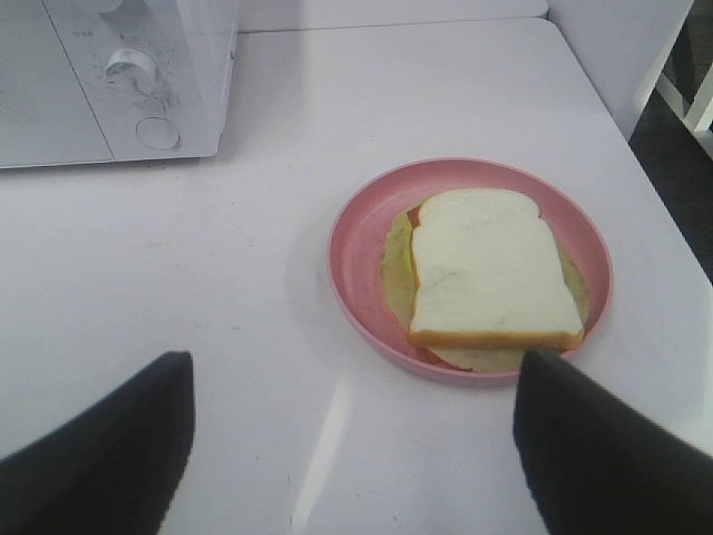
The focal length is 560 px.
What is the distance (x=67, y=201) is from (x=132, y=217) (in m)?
0.07

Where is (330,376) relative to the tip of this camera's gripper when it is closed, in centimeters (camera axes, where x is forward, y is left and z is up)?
(26.8, 1.9, -6.0)

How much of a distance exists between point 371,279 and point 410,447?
0.13 meters

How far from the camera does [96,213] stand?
49.4 cm

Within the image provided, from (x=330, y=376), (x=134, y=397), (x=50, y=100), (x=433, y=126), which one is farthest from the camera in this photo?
(x=433, y=126)

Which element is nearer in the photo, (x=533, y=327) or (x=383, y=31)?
(x=533, y=327)

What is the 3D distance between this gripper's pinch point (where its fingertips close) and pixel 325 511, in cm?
24.7

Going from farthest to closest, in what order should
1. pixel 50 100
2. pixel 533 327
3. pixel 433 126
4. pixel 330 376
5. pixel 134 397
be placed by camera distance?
pixel 433 126 → pixel 50 100 → pixel 330 376 → pixel 533 327 → pixel 134 397

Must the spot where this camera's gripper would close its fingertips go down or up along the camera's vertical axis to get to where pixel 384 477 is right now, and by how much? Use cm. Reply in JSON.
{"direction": "down", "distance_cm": 11.1}

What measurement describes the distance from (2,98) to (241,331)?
0.901 feet

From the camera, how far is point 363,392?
38.0 cm

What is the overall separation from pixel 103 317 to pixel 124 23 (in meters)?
0.22

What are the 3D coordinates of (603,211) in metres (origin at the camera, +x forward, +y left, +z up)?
(0.486, -0.214, 0.030)

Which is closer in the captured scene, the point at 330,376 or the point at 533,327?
the point at 533,327

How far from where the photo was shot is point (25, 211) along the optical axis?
498 mm

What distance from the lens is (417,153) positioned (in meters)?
0.54

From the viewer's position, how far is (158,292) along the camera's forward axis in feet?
1.44

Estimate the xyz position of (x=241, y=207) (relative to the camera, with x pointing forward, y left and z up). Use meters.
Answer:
(0.495, 0.103, 0.034)

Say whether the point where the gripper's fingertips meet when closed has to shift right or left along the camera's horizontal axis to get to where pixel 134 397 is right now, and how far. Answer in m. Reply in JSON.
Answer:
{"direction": "left", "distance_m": 0.037}

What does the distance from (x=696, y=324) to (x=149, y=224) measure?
44.1 cm

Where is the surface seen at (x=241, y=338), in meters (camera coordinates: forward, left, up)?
(0.409, 0.085, -0.068)

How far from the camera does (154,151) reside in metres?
0.50

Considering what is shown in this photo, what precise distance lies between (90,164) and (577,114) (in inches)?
19.10

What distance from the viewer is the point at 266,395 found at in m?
0.38

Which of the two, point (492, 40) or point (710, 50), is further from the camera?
point (710, 50)

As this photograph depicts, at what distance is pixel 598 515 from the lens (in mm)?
88

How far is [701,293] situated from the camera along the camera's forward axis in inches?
16.92
